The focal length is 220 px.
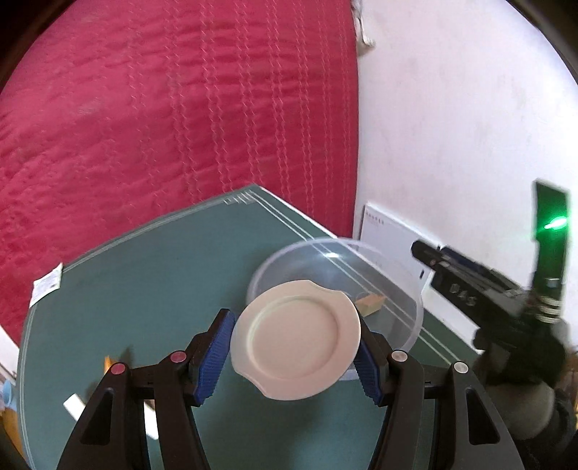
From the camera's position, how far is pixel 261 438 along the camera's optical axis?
162mm

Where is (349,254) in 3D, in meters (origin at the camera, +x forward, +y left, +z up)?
(0.351, -0.095, -0.001)

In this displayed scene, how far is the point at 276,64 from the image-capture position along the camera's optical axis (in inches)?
19.26

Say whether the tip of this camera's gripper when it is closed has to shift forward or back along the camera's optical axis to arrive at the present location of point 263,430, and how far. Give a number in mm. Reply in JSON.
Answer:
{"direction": "forward", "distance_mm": 38}

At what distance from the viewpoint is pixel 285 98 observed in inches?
22.32

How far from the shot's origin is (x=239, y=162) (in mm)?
608

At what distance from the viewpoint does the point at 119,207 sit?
1.504 feet

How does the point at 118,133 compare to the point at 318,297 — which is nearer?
the point at 318,297

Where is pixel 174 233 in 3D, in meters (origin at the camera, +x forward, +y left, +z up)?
(0.452, 0.261, 0.046)

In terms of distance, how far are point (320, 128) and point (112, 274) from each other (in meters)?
0.76

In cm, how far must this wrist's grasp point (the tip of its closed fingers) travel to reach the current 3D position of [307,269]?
21.1

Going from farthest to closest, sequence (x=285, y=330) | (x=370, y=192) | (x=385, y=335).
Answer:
(x=370, y=192)
(x=385, y=335)
(x=285, y=330)

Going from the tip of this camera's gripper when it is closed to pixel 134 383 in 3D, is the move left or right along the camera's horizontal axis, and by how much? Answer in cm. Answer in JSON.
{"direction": "left", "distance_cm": 5.9}

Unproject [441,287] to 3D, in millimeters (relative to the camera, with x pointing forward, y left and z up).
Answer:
(114, -93, -21)

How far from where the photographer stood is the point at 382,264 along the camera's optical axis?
12.59 inches

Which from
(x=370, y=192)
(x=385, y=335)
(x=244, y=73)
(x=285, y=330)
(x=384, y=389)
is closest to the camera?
(x=384, y=389)

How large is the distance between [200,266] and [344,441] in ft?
1.09

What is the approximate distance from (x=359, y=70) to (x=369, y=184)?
516mm

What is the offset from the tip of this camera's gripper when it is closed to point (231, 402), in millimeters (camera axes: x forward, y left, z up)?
(61, 62, -122)

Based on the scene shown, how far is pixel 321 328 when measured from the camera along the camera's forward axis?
99 millimetres

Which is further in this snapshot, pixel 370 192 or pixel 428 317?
pixel 370 192

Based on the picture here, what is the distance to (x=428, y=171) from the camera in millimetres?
643

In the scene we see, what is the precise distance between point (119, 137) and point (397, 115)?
887 millimetres

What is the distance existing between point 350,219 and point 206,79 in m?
0.86

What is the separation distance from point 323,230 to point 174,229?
1.096ft

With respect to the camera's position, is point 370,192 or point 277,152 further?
point 370,192

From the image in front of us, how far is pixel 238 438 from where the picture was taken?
0.16 meters
